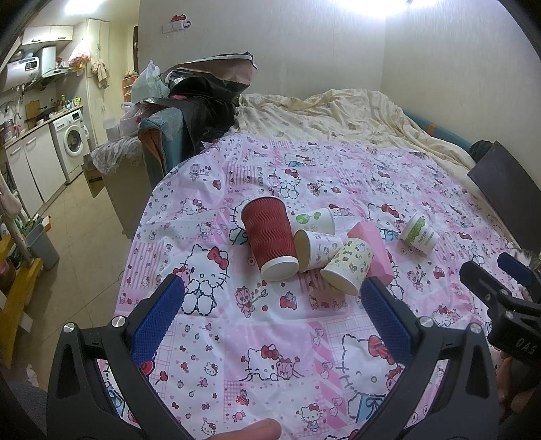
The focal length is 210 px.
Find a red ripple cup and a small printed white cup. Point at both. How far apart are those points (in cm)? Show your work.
Red ripple cup: pixel (263, 216), depth ≈ 34.2 cm
Small printed white cup: pixel (346, 272), depth ≈ 26.7 cm
Difference across the image ≈ 14.0 cm
Depth difference = 34.2 - 26.7 = 7.5 cm
Distance = √(difference across the image² + depth difference²) = √(14.0² + 7.5²) = 15.9 cm
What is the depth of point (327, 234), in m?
0.34
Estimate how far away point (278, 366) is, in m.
0.21
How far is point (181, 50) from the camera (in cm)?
107.5
